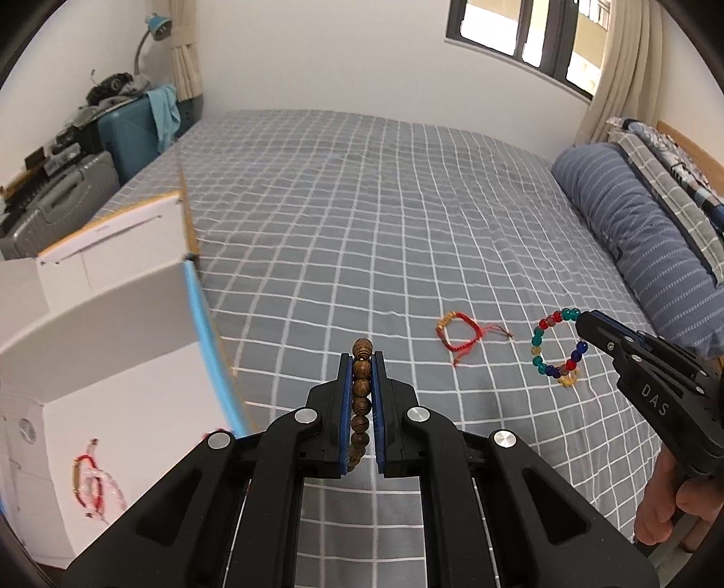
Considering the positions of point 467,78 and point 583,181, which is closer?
point 583,181

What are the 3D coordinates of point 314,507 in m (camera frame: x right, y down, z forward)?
(-0.041, 0.192, 0.197)

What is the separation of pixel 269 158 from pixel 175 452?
743mm

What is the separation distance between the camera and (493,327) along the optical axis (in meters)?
0.360

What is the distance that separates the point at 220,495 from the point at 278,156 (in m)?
0.821

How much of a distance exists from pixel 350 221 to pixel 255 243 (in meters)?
0.179

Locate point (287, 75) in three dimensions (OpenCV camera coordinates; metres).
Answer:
(-0.280, -0.851, 0.794)

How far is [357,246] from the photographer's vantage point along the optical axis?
456mm

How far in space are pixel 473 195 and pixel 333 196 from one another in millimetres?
379

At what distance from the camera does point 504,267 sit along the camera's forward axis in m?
0.470

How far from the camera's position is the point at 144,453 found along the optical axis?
188mm

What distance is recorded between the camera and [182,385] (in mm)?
251

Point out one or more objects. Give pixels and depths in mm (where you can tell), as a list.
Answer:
- open white box [136,376]: 241 mm
- brown wooden bead bracelet [361,398]
- grey checked bed [362,203]: 562 mm
- red cord bracelet [459,332]
- striped blue pillow [643,234]

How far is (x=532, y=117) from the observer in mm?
806

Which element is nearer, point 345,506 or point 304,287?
point 345,506

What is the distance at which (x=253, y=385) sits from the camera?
0.269 metres

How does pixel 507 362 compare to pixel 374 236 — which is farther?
pixel 374 236

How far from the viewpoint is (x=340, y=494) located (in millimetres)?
208
